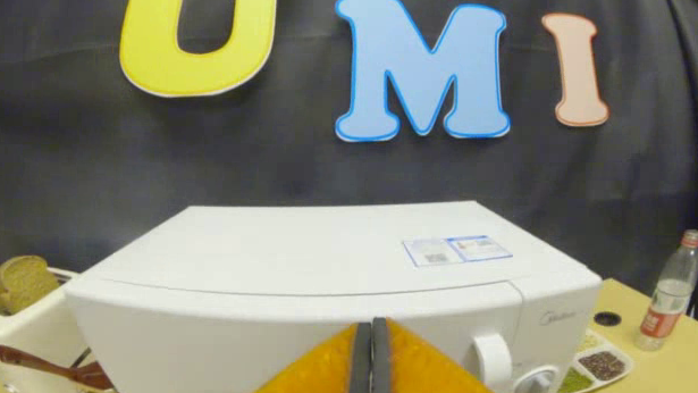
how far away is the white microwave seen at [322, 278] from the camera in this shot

about 26.5 cm

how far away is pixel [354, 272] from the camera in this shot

about 27.9 cm

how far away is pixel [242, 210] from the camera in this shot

about 47.2 cm

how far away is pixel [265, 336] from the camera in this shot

about 21.4 cm

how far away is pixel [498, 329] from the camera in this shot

about 22.7 cm

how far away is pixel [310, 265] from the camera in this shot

about 29.4 cm

